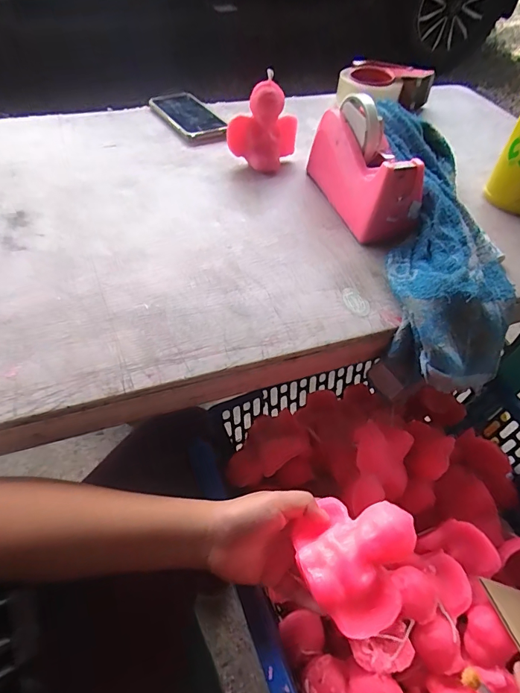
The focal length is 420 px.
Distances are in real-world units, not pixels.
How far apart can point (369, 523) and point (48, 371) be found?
308 millimetres

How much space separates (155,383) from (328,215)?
1.102 feet

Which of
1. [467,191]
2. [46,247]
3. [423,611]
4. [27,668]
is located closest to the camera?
[27,668]

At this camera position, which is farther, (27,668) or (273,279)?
(273,279)

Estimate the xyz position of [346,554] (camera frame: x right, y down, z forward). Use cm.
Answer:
(7.0, 16.9, 34.0)

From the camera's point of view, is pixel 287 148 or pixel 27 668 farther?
pixel 287 148

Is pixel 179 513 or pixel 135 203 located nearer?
pixel 179 513

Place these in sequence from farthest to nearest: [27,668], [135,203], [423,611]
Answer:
1. [135,203]
2. [423,611]
3. [27,668]

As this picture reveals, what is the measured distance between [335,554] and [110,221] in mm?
433

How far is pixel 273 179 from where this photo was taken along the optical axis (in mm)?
614

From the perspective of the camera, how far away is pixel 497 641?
394 millimetres

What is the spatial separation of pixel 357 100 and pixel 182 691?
734mm

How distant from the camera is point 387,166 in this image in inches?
18.31

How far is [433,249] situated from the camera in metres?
0.48

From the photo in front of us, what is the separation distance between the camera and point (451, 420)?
629 millimetres

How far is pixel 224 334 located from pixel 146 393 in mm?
94

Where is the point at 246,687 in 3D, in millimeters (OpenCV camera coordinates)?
(-27, 662, 813)

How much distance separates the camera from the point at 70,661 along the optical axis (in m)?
0.35

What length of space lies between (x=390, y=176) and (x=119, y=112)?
1.645ft

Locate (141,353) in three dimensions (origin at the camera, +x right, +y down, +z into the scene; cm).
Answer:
(-11.2, 0.7, 39.3)

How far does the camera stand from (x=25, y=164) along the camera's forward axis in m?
0.58

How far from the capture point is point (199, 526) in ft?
1.16

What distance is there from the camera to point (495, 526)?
498 millimetres
